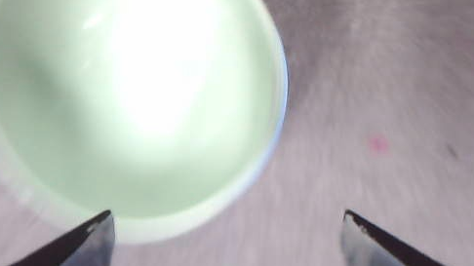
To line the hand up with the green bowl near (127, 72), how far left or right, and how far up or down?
left: 59 mm, up: 15 mm
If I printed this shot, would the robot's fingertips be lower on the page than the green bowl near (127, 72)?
yes
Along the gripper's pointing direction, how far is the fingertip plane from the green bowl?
approximately 137 mm
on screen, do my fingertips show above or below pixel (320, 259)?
above
